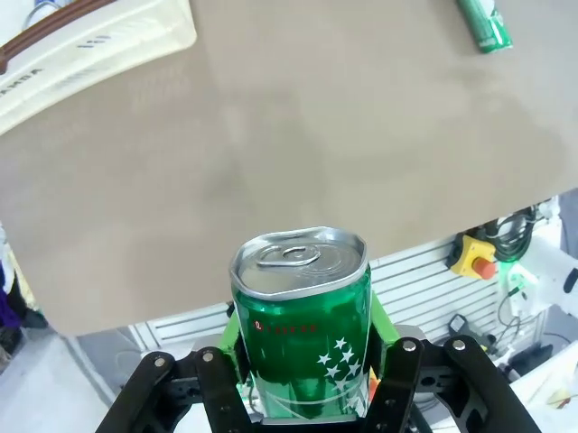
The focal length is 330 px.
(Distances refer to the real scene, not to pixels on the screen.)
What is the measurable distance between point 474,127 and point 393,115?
140 mm

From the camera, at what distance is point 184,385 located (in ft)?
0.31

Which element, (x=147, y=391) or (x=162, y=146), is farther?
(x=162, y=146)

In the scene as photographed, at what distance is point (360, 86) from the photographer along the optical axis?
390 mm

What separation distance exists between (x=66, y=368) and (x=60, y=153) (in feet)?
5.05

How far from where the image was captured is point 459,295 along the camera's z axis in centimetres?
67.3

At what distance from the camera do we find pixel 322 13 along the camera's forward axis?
14.04 inches

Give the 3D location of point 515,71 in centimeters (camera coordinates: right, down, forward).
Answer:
(36.6, -24.4, 40.2)

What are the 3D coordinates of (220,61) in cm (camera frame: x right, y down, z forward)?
(-8.4, -19.6, 36.2)

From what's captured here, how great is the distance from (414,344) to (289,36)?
14.97 inches

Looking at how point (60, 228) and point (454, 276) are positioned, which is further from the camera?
point (454, 276)

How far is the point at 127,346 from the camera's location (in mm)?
1482

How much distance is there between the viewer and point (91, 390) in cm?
142.9

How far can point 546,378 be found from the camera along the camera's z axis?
2.249 feet

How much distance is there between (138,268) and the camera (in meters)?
0.42

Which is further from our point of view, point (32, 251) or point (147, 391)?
point (32, 251)
